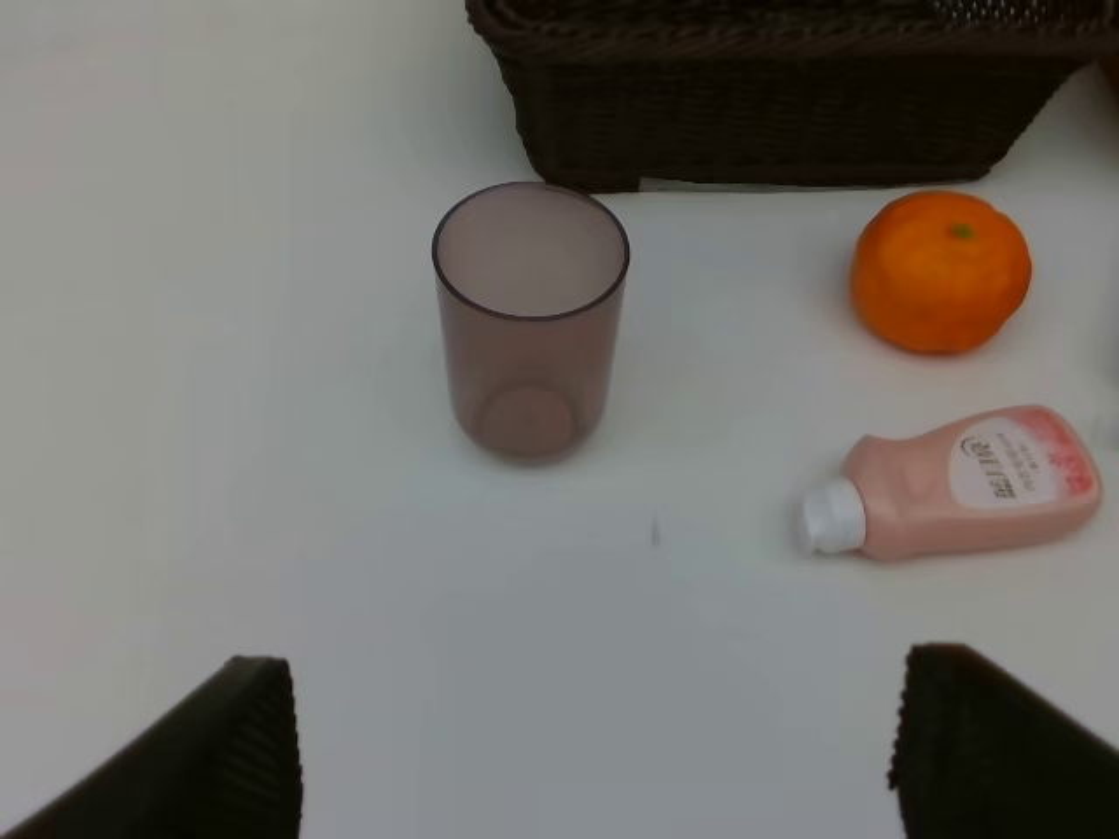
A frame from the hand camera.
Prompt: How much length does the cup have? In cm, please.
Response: 10.9

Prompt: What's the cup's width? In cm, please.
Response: 6.6

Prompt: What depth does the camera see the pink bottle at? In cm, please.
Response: 40.3

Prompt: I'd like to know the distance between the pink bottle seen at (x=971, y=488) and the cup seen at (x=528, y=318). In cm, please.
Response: 18.2

